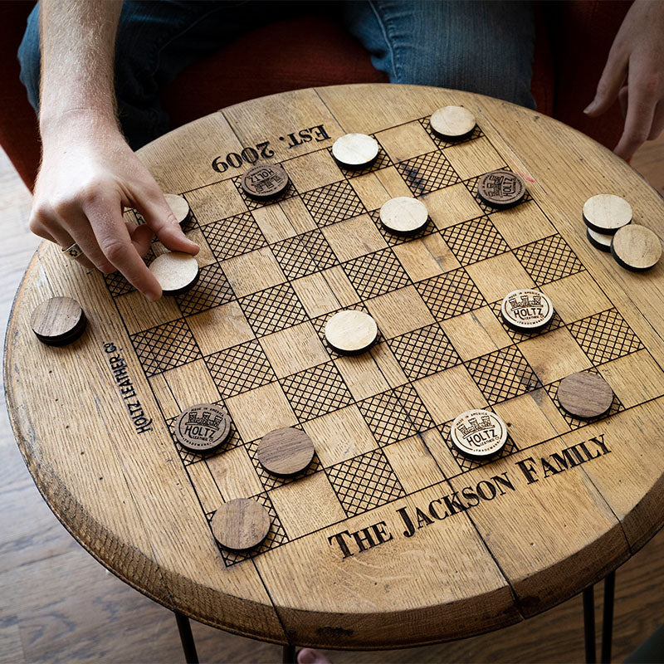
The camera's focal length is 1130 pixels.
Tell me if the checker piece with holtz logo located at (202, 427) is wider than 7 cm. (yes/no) no
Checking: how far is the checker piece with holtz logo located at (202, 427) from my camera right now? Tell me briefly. The depth is 79.4 cm.
